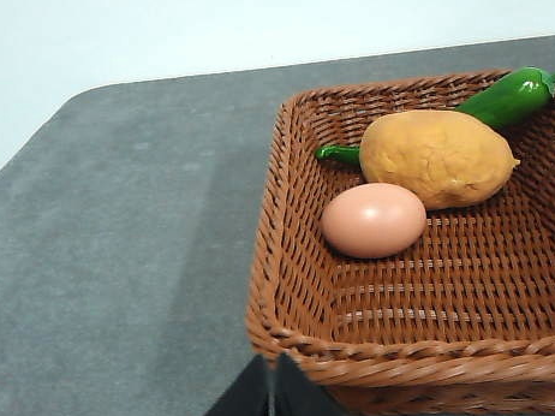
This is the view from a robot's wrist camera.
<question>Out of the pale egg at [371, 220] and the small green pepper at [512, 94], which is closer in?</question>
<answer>The pale egg, it seems.</answer>
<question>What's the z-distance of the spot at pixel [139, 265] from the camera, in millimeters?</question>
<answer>Somewhere near 363 millimeters.</answer>
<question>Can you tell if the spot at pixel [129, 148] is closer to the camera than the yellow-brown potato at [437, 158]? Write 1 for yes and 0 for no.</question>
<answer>0</answer>
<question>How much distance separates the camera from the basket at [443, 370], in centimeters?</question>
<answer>About 18.6 centimeters from the camera.</answer>
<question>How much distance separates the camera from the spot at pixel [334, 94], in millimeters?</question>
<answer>Estimated at 435 millimeters.</answer>
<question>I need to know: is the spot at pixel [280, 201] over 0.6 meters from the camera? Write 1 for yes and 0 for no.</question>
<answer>0</answer>
